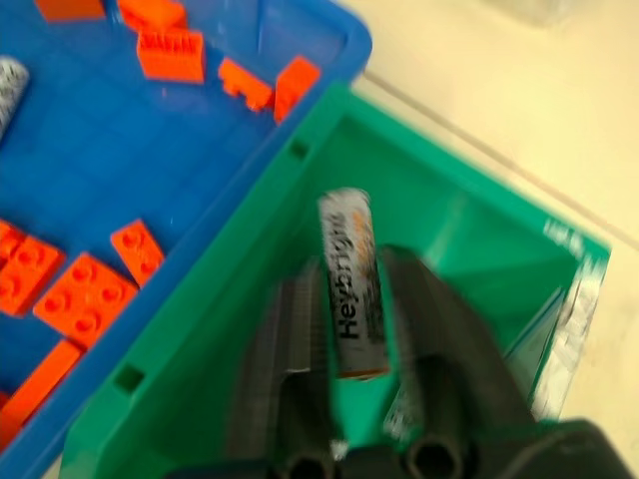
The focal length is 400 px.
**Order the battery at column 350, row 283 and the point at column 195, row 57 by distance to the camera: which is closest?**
Of the battery at column 350, row 283 and the point at column 195, row 57, the one in front from the camera's view is the battery at column 350, row 283.

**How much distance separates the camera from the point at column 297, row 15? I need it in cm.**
The z-distance from the camera to the point at column 297, row 15 is 18.6 centimeters.

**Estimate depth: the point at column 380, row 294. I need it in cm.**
The camera is separated from the point at column 380, row 294 by 10.4 centimeters.

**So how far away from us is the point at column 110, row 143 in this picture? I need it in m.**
The point at column 110, row 143 appears at a camera distance of 0.197 meters.

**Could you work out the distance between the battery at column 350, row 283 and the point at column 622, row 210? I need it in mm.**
The distance of the battery at column 350, row 283 from the point at column 622, row 210 is about 271 millimeters.

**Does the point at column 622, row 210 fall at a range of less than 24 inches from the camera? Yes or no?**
yes

